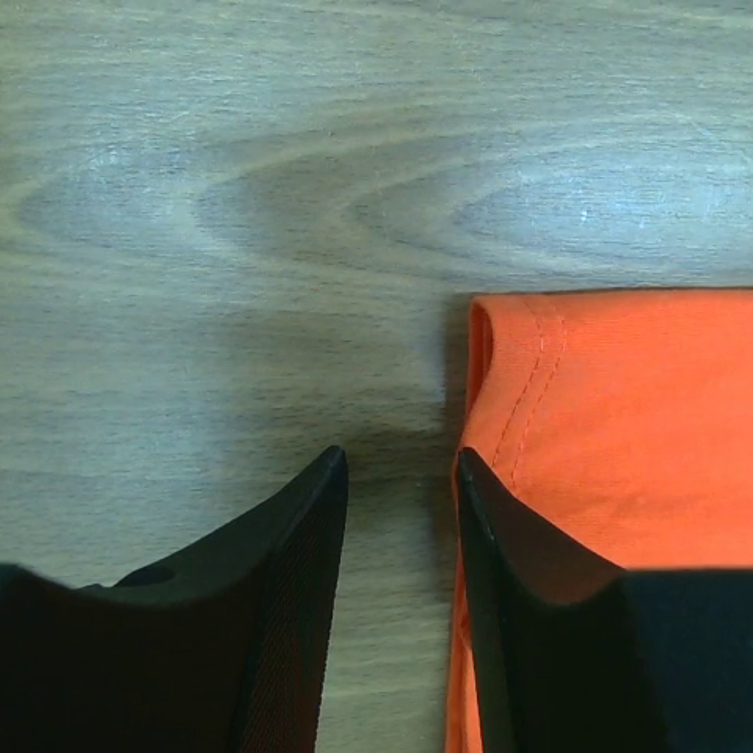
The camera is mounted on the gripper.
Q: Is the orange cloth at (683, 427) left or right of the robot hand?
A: right
